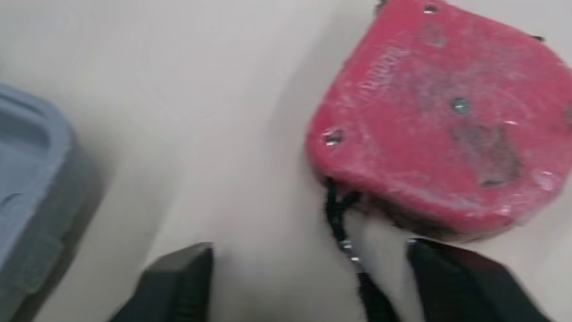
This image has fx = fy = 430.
Operator: In the real world, how wide is the red tape measure located at (451,116)?
Robot: Roughly 2.2 inches.
Operator: Report the depth value at the red tape measure located at (451,116).
Robot: It's roughly 3.8 inches from the lens.
